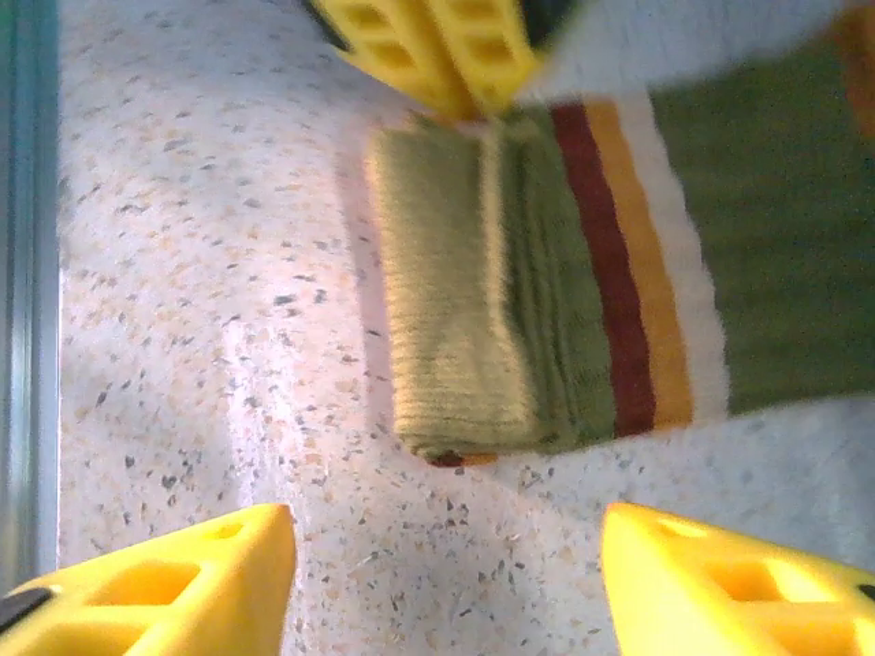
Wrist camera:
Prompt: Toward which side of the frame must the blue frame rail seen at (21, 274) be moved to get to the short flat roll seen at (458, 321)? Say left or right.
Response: right

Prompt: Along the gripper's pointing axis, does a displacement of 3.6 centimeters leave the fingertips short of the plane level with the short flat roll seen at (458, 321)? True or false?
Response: True.

